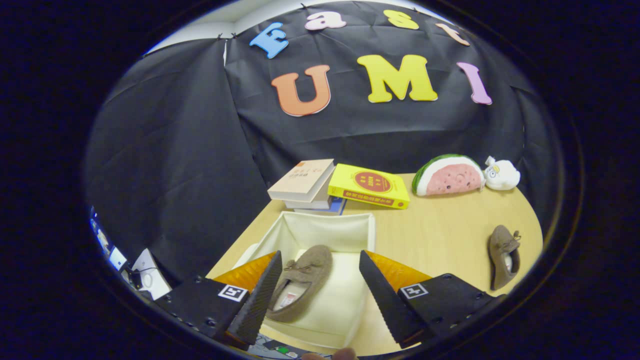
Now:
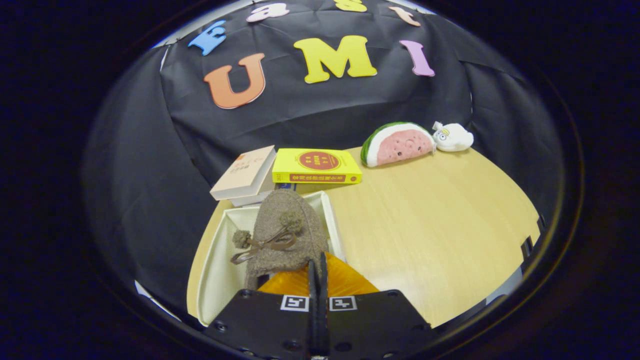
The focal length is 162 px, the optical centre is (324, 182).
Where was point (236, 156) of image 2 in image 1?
[296, 161]
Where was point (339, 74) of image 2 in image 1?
[401, 96]
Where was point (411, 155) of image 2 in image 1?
[459, 189]
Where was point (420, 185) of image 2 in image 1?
[457, 220]
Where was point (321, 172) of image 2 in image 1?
[373, 193]
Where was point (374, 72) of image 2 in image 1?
[434, 97]
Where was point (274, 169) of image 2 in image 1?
[331, 182]
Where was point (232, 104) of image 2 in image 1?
[298, 112]
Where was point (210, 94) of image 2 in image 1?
[277, 98]
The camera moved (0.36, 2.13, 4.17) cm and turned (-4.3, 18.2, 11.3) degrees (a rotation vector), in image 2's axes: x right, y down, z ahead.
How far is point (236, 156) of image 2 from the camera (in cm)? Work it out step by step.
In image 1: (296, 161)
Lens distortion: too large to triangulate
Depth by eye ≈ 78.0 cm
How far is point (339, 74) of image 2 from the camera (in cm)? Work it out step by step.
In image 1: (401, 96)
Lens distortion: too large to triangulate
Depth by eye ≈ 58.6 cm
